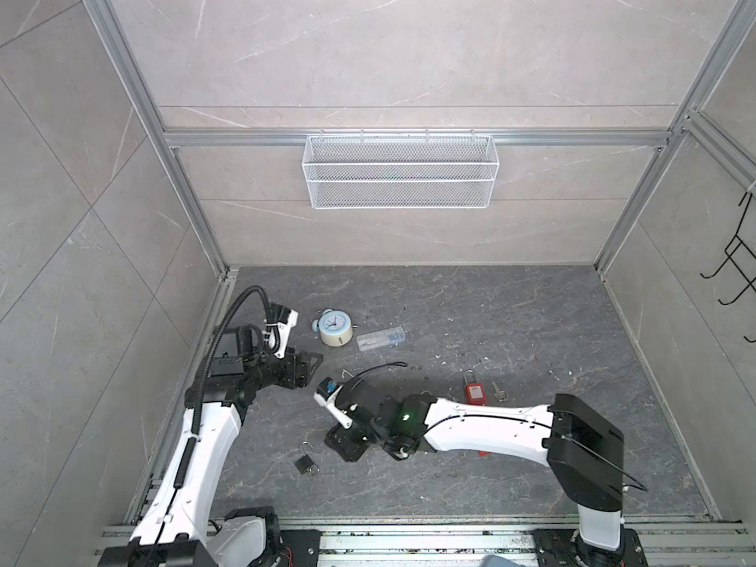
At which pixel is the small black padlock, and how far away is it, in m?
(304, 463), 0.859 m
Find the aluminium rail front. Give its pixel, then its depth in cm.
(363, 545), 107.9 cm
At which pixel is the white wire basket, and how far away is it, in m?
(338, 180), 1.012 m
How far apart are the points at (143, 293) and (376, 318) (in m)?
0.565
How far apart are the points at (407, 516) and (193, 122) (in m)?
0.985
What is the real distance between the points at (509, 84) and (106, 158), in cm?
84.0
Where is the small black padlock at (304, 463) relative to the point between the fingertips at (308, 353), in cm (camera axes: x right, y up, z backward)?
-1.6, -24.3, -4.1
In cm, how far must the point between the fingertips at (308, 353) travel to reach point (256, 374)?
16.5
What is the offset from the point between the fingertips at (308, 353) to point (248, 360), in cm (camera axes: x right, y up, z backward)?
-6.3, 1.0, 16.2
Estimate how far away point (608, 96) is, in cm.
88.2
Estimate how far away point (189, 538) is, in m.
0.405
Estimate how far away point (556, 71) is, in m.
0.841
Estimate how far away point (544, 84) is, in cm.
86.3
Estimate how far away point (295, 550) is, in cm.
74.4
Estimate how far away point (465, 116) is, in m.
0.916
